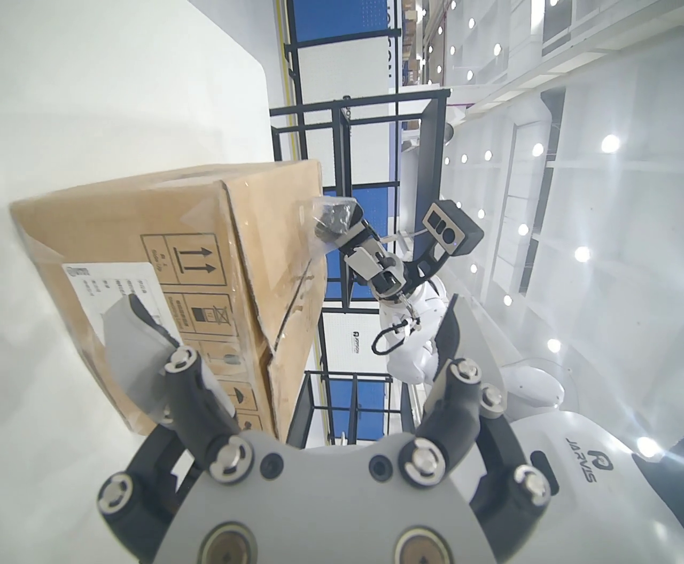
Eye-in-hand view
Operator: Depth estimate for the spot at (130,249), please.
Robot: about 13.9 cm
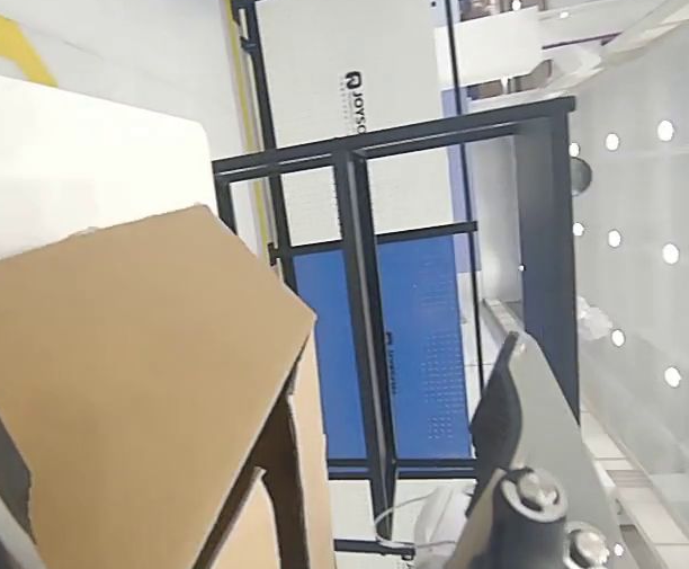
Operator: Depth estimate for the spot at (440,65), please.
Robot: about 292.3 cm
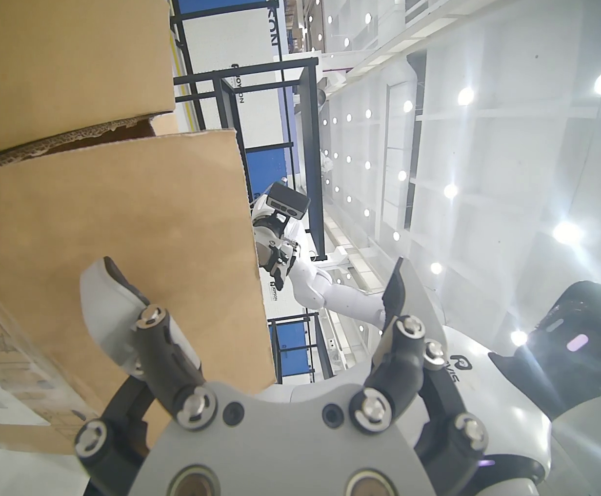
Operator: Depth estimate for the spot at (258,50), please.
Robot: about 237.2 cm
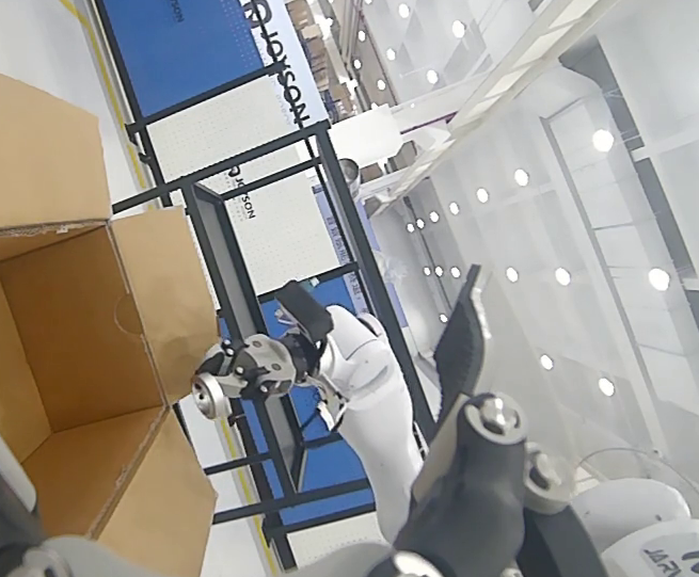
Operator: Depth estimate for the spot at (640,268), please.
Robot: about 541.6 cm
